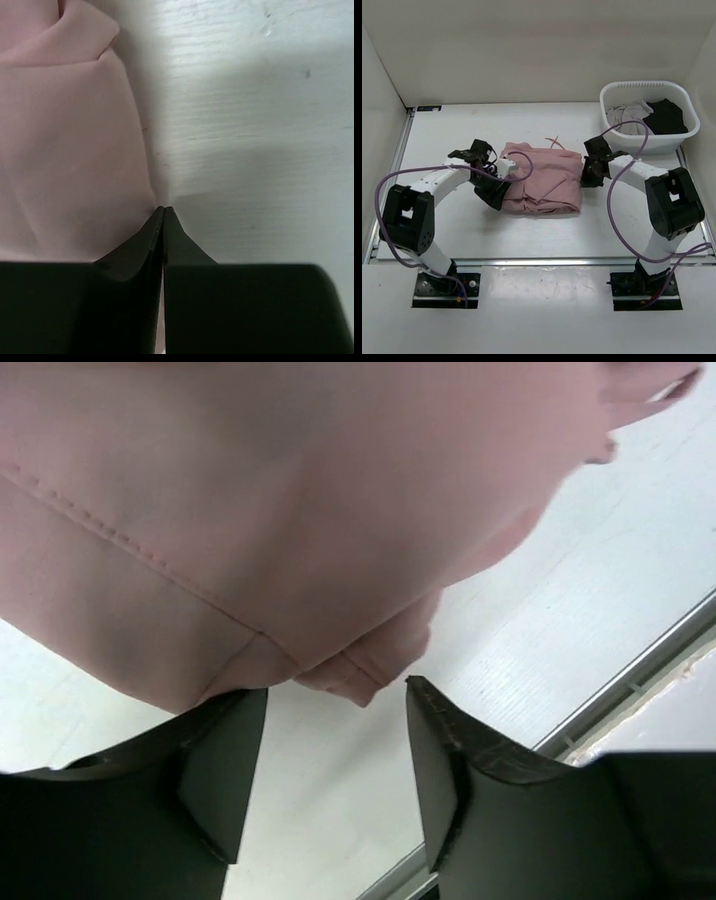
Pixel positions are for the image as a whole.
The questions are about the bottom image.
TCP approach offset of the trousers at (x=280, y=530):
1.4 centimetres
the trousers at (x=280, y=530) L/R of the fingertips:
left
